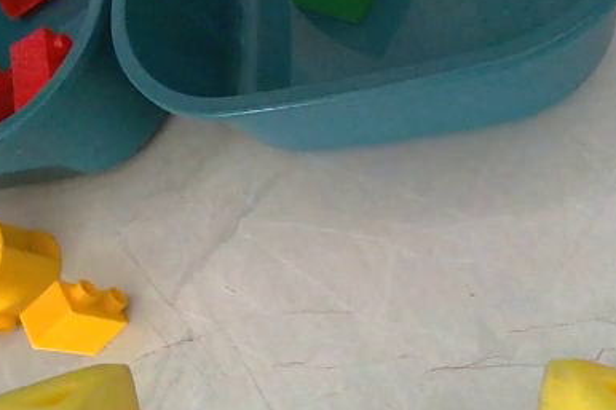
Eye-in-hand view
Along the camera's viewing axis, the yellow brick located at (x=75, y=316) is 0.217 meters out.
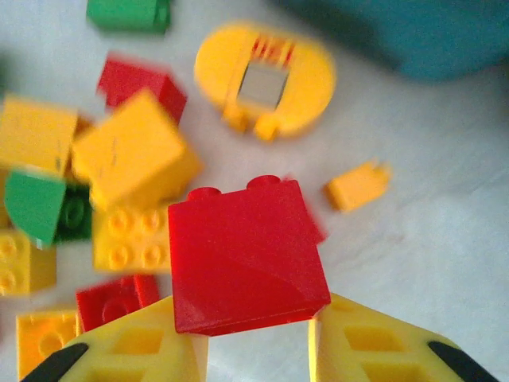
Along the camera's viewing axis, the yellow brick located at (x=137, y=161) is 0.122 meters out.
